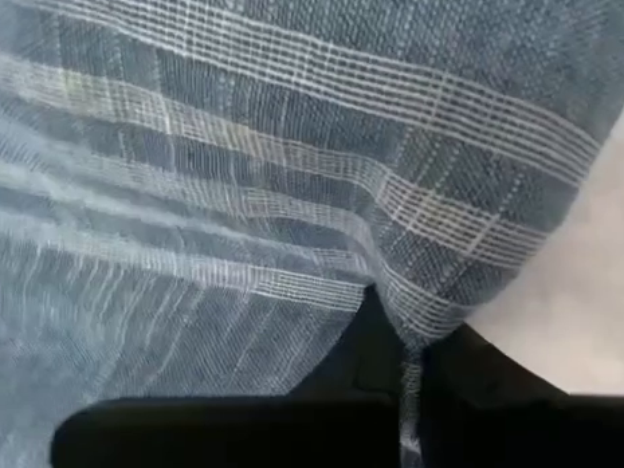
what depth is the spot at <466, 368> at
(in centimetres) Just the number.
6.4
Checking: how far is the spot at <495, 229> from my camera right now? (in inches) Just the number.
3.3
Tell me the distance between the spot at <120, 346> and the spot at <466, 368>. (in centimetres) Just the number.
11.5
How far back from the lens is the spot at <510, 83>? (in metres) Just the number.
0.078
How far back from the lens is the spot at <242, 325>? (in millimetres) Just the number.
129
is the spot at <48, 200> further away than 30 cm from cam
No
